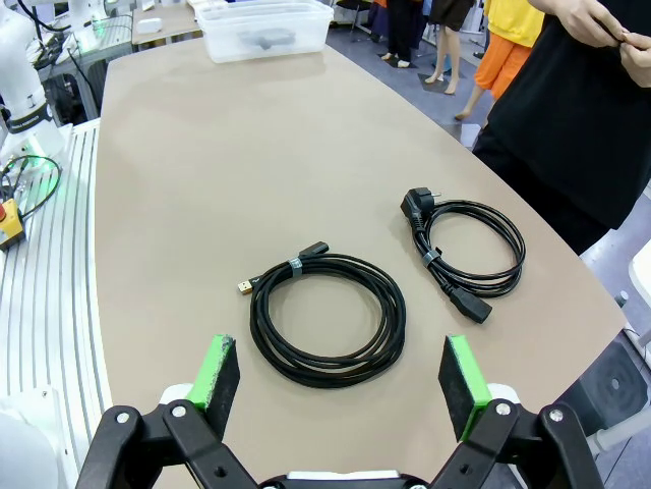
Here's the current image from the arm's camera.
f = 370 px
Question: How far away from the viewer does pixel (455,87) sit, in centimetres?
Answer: In camera coordinates, pixel (455,87) has a depth of 281 cm.

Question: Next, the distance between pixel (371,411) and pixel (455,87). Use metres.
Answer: A string stretched from pixel (371,411) to pixel (455,87) would measure 3.13 m.

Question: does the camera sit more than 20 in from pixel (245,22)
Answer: Yes

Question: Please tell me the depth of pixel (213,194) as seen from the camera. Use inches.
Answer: Along the camera's viewing axis, pixel (213,194) is 19 in out.

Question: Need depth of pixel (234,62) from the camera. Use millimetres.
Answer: The camera is separated from pixel (234,62) by 795 mm.

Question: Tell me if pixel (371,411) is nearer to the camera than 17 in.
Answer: Yes

